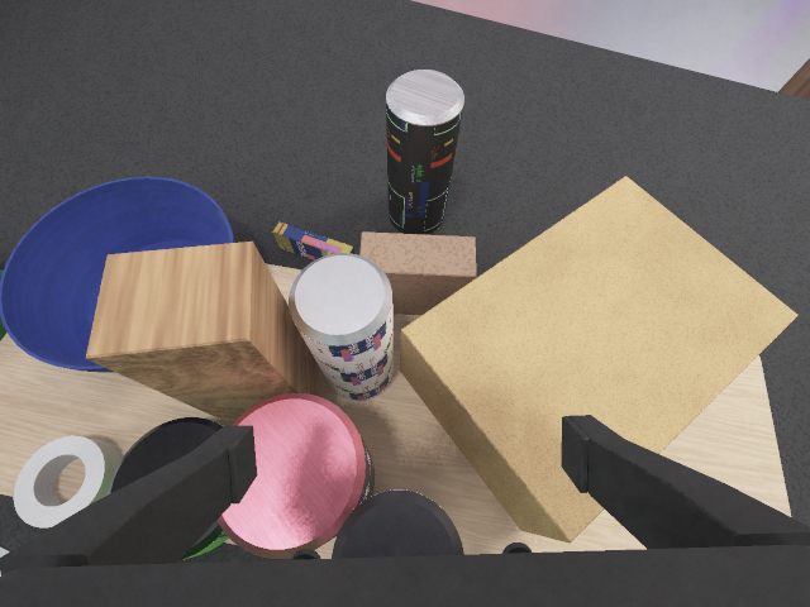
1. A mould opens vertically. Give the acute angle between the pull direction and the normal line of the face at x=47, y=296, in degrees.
72 deg
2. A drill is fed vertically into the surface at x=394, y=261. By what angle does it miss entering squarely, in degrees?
0 deg
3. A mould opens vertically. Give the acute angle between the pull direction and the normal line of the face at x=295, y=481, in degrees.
0 deg
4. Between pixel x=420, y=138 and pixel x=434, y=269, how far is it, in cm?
9 centimeters
